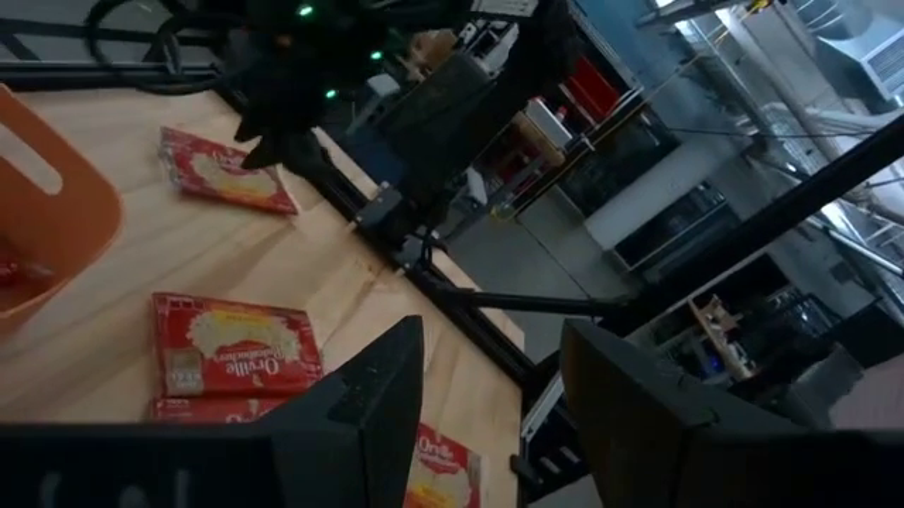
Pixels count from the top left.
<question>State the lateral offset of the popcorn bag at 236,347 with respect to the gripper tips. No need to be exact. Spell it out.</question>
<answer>left twenty-two centimetres</answer>
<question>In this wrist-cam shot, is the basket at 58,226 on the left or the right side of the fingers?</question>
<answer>left</answer>
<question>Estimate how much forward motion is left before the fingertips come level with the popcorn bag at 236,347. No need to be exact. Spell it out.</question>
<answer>twenty-seven centimetres</answer>
